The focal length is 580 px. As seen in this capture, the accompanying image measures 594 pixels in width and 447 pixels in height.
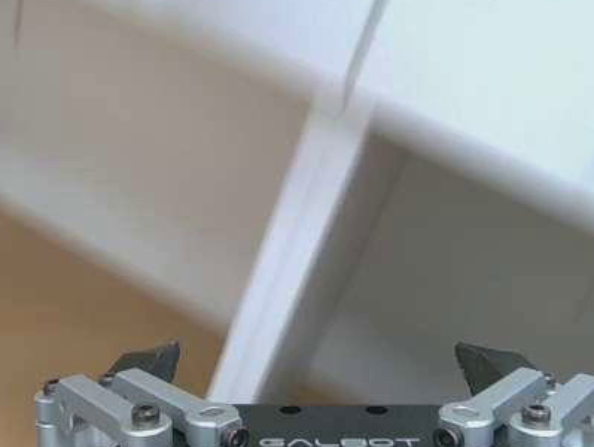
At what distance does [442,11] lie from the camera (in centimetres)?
30.6

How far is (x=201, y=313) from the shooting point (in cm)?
97.2

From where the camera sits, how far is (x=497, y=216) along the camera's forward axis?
75.0 centimetres

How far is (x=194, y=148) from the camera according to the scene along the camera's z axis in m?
0.885

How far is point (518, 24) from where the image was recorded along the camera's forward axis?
29.3 cm

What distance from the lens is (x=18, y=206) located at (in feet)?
3.451

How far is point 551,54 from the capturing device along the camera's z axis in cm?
29.1

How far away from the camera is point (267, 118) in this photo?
0.832 metres
